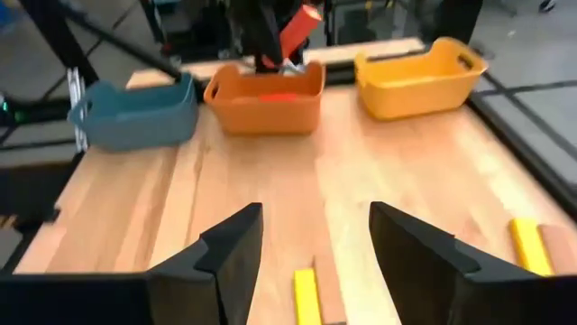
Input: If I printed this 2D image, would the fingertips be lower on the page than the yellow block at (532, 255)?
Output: no
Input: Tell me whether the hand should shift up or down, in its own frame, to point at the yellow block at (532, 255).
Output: down
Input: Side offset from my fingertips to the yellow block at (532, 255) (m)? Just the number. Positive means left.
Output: -0.258
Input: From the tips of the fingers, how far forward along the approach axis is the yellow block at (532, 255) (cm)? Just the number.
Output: 17.0
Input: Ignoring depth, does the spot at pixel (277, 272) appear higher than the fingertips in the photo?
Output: no
